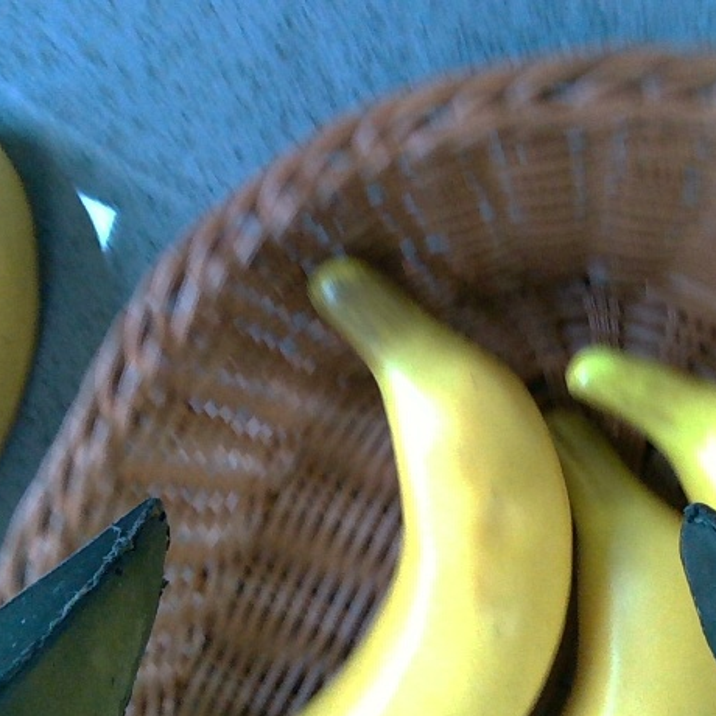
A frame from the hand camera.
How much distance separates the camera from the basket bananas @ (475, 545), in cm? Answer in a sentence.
In camera coordinates, the basket bananas @ (475, 545) has a depth of 13.0 centimeters.
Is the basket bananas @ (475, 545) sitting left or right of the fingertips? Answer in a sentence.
Compared with the jaws, the basket bananas @ (475, 545) is off to the right.
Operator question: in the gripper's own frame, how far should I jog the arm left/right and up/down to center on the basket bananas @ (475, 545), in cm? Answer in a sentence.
To center the basket bananas @ (475, 545) on the tool axis, the gripper moves 1.3 centimeters right and 2.5 centimeters down.
